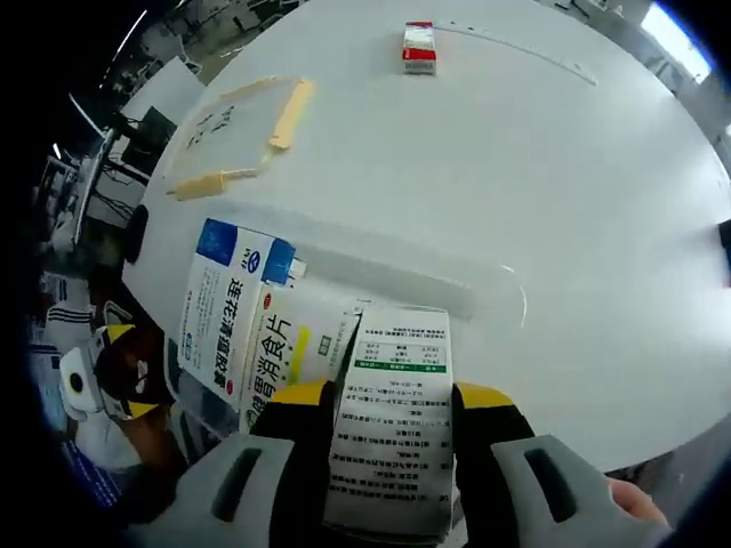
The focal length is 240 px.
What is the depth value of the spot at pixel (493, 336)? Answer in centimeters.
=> about 17.1 centimeters
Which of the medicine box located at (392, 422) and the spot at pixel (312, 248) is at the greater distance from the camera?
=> the spot at pixel (312, 248)
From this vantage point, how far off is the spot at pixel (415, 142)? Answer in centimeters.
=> about 19.6 centimeters
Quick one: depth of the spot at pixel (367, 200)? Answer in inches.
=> about 7.6 inches
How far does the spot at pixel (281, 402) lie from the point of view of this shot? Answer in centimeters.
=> about 7.8 centimeters
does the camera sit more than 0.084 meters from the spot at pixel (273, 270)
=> yep
